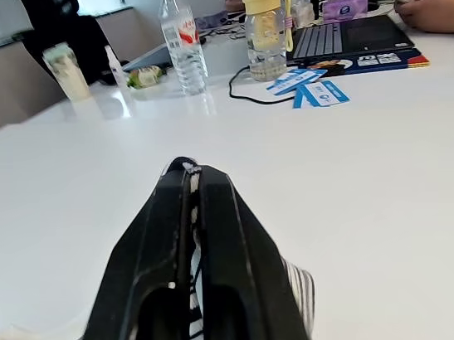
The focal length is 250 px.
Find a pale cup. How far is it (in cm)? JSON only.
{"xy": [66, 70], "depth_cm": 78.9}
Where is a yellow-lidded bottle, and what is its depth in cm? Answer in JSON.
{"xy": [265, 27], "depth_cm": 51.3}
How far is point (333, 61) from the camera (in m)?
0.56
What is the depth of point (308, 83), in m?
0.50
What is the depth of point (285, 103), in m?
0.45
